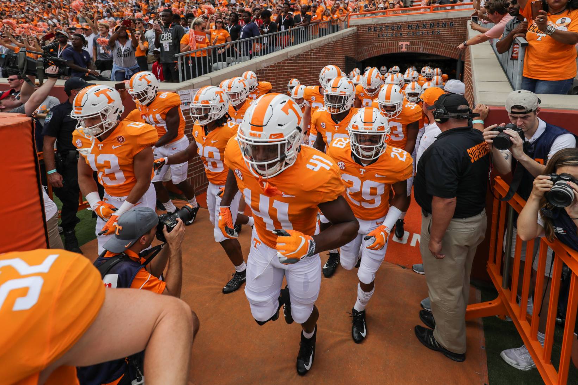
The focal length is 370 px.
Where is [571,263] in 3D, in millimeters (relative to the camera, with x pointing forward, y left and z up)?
(2245, -1708, -431)

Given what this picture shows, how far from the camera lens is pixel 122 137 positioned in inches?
156

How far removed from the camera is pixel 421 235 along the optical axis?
344 centimetres

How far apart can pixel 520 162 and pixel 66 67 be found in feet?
19.0

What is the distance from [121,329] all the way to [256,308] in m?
2.23

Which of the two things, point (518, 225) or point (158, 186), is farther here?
point (158, 186)

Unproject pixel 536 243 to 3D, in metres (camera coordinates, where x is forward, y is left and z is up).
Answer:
(3.04, -2.03, -0.42)

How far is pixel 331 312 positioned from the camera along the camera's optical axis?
13.5 feet

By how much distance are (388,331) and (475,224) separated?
143 centimetres

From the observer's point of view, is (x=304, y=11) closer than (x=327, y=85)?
No

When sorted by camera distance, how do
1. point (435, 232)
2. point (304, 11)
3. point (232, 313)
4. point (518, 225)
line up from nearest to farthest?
point (518, 225), point (435, 232), point (232, 313), point (304, 11)

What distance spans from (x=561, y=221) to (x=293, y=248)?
1.72m

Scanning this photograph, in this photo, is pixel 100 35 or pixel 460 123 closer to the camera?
pixel 460 123

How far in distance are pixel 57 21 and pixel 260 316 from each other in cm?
2372

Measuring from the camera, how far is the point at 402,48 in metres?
20.1

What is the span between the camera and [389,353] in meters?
3.50

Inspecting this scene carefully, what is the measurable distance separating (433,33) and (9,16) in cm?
2469

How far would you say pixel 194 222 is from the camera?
642 centimetres

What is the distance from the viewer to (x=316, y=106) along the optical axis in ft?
26.0

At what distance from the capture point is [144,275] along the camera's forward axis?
2.40m

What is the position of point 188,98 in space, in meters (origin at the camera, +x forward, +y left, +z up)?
(7.45, 2.03, 1.90)

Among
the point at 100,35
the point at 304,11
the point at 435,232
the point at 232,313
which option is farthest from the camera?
the point at 304,11

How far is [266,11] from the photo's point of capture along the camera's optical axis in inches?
504
